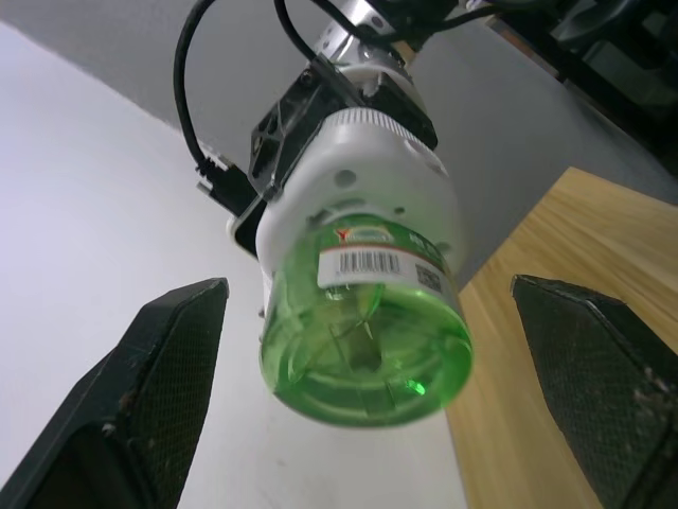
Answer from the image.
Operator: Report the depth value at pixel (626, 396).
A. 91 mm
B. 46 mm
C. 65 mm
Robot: C.
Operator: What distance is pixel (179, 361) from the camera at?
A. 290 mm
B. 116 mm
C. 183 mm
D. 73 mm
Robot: D.
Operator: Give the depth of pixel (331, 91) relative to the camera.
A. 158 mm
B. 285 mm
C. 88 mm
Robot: A.
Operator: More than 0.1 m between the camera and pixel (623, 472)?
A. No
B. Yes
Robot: A.
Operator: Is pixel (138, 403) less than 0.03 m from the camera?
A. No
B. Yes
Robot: A.
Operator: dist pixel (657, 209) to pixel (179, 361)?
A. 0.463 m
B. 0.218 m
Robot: A.
